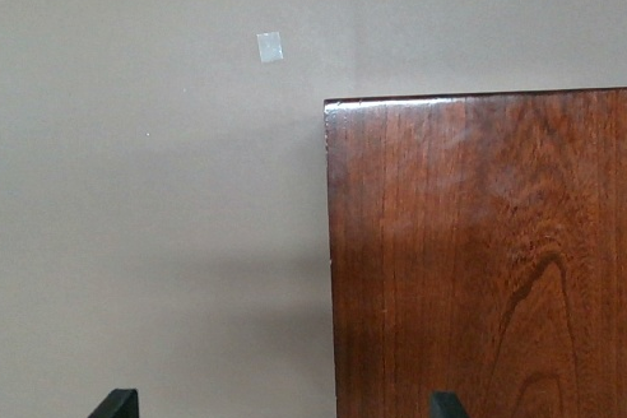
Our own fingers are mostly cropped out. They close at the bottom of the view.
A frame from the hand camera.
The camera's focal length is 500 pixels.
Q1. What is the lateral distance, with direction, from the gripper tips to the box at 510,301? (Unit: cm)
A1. Right by 14.8 centimetres

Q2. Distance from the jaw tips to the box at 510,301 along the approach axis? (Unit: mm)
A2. About 186 millimetres

